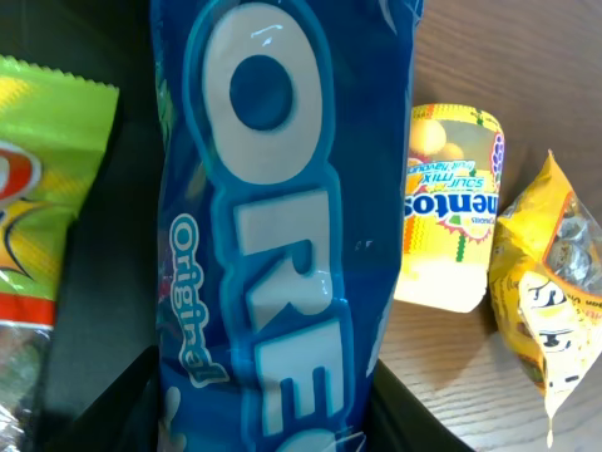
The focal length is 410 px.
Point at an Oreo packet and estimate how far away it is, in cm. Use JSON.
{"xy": [285, 70], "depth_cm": 6.6}
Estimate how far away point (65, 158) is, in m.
0.131
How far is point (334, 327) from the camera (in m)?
0.068
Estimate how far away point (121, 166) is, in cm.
15.6
